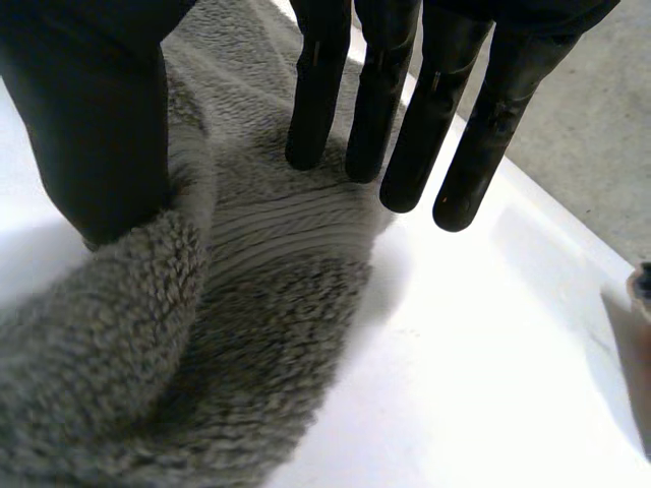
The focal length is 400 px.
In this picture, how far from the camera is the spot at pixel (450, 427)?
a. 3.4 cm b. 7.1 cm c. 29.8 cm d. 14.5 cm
d. 14.5 cm
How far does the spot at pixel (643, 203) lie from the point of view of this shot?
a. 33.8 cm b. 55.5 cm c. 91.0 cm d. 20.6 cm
b. 55.5 cm
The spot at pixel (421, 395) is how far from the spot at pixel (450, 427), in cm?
1.5 cm
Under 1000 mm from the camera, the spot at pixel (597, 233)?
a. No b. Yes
b. Yes
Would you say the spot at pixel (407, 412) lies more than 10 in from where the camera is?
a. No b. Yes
a. No
